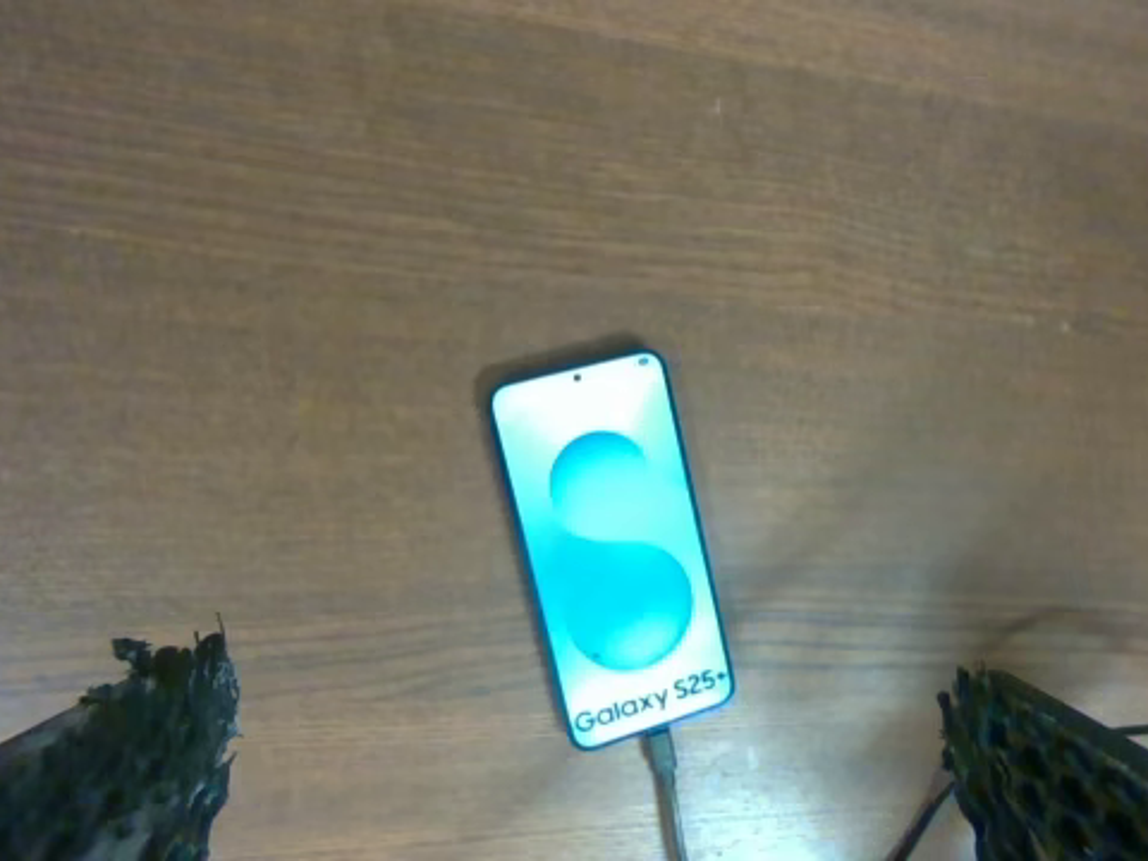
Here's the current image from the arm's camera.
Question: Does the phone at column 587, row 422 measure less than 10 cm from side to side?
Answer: yes

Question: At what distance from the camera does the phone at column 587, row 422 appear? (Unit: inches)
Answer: approximately 12.4 in

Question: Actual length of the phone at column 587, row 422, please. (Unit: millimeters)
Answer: approximately 156 mm

